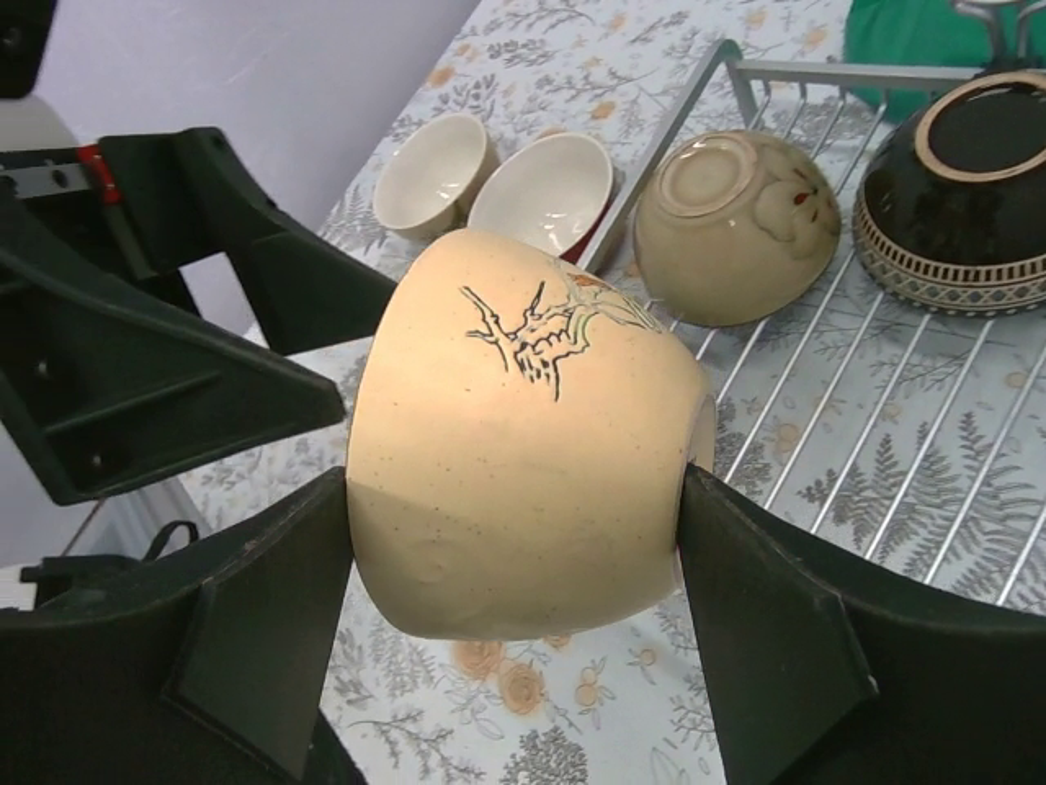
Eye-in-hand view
The physical width of the beige bowl at (531, 417) comes out to 2.8 inches.
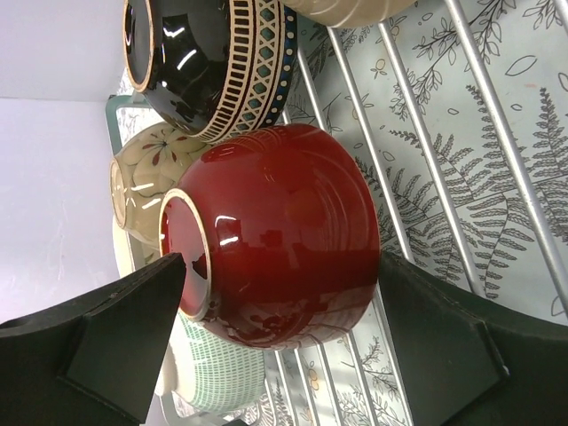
The physical width of the red bowl comes out to 3.3 inches.
